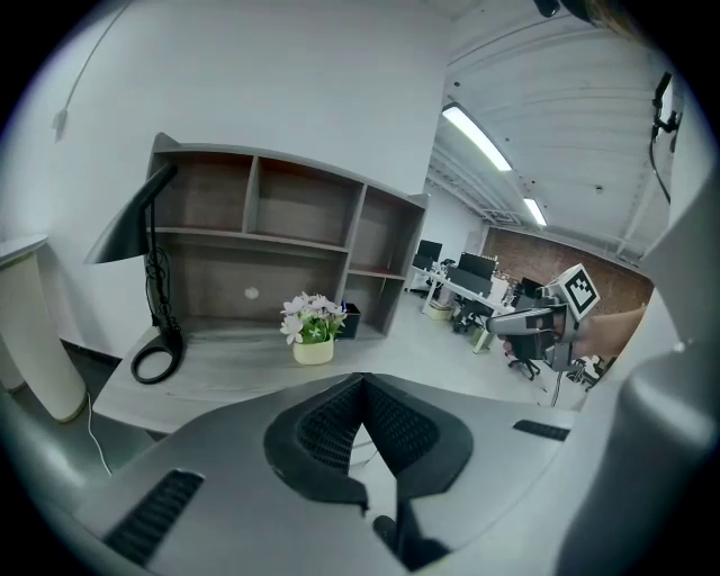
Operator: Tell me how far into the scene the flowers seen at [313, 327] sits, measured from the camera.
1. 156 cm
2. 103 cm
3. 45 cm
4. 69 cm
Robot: 3
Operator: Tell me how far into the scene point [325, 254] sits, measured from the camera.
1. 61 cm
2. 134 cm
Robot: 1
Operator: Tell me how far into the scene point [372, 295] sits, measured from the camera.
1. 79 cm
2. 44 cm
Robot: 1
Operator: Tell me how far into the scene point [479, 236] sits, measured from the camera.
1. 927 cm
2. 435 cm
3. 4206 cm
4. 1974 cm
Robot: 2
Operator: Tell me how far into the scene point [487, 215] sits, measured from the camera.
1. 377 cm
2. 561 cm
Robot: 1
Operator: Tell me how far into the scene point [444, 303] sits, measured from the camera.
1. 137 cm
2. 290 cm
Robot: 2
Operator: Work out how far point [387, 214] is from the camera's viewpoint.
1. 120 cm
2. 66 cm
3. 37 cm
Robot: 2
